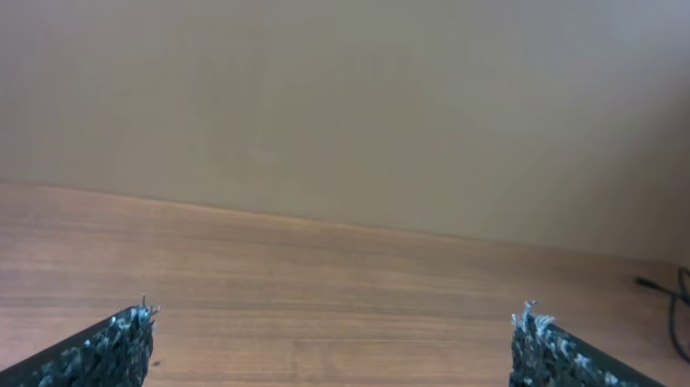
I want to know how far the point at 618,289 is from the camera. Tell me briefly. Approximately 69.0 centimetres.
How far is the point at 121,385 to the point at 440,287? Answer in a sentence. I get 52.1 centimetres.
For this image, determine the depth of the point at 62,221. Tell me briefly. About 48.6 centimetres from the camera.
